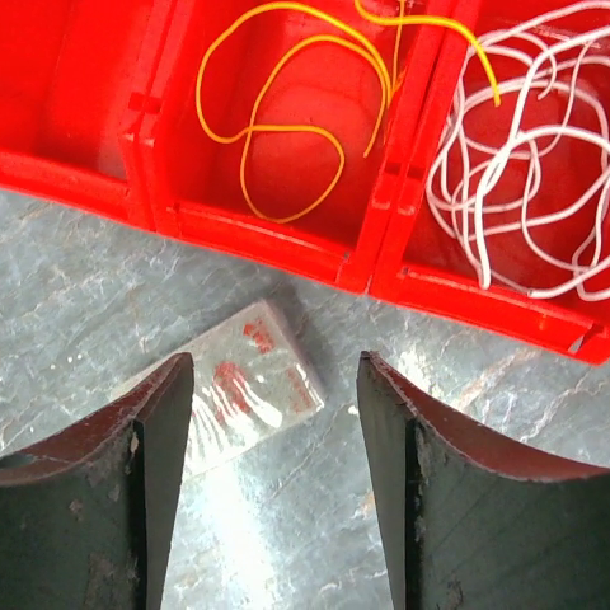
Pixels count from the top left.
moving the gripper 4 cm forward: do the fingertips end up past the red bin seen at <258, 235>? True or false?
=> false
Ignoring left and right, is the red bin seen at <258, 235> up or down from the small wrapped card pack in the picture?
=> up
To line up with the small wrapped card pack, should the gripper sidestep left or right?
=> left
